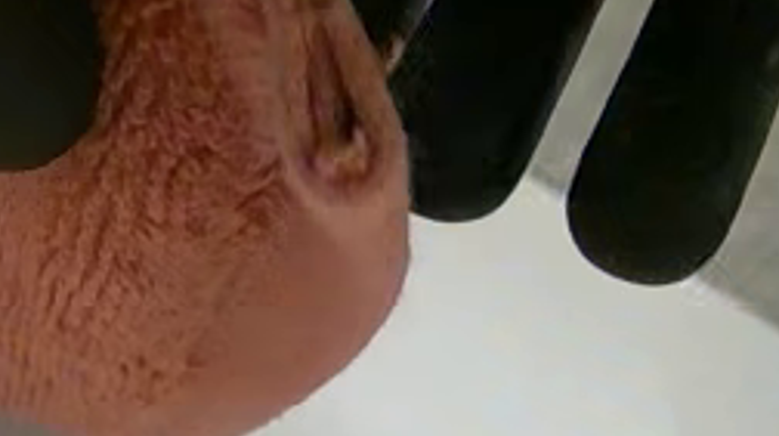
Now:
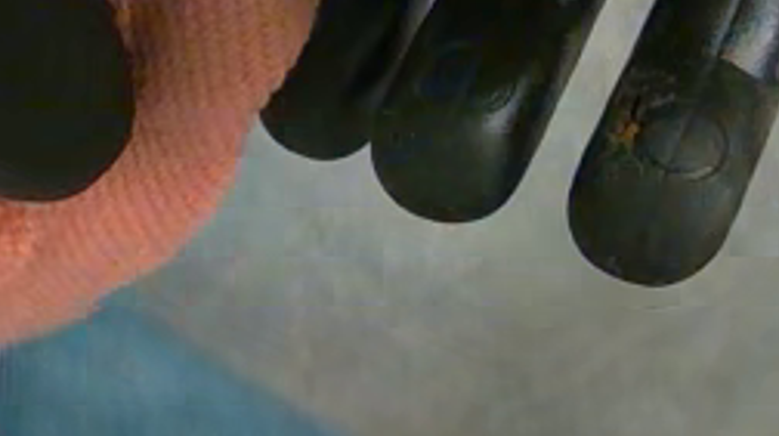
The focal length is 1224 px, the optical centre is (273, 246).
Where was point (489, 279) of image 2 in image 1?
out of view
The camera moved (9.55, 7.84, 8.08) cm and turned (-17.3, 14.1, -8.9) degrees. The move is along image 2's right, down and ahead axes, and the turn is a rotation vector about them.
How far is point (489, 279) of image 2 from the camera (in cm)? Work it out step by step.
Match in image 1: out of view, so can't triangulate
Depth ≈ 79.4 cm
